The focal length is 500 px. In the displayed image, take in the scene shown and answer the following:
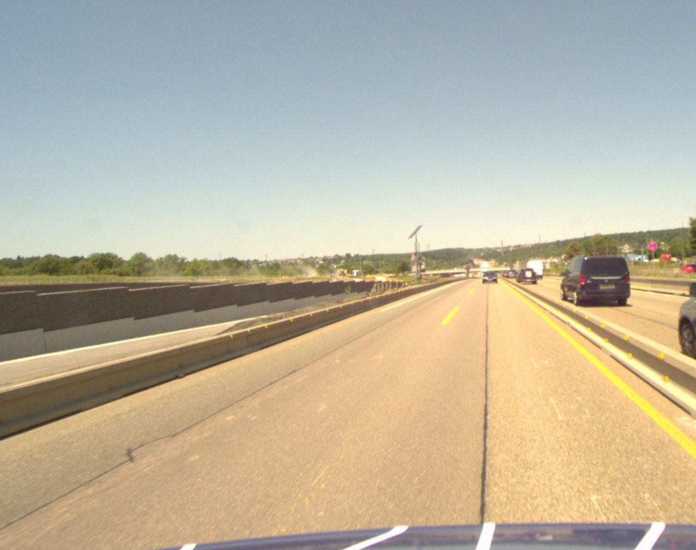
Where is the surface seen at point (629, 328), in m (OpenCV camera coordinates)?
(6.97, 1.36, 11.07)

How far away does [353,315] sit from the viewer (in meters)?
19.4

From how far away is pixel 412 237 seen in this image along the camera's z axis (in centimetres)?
4967

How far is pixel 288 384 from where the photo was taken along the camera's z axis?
825 cm

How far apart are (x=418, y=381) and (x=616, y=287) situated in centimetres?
1092

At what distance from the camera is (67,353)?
141 feet

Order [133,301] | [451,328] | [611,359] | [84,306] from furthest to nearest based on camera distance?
[133,301]
[84,306]
[451,328]
[611,359]

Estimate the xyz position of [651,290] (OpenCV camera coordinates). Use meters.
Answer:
(16.44, 0.86, 23.94)

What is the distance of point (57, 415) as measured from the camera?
7302 millimetres

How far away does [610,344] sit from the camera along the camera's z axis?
7.63 metres

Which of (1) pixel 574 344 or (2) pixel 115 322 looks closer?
(1) pixel 574 344

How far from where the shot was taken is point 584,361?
304 inches

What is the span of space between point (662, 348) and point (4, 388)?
28574 mm

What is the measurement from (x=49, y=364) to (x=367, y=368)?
33161mm

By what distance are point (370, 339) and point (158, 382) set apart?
16.4 ft

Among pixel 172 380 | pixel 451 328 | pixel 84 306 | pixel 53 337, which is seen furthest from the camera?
pixel 84 306

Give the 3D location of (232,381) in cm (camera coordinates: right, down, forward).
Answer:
(-173, 177, 920)

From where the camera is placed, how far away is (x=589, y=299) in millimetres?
15402

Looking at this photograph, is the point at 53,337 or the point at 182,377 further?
the point at 53,337

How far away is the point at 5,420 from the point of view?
21.9 feet

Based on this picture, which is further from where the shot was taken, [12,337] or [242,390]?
[12,337]

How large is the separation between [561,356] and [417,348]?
3244 millimetres

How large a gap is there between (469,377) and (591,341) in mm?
3369
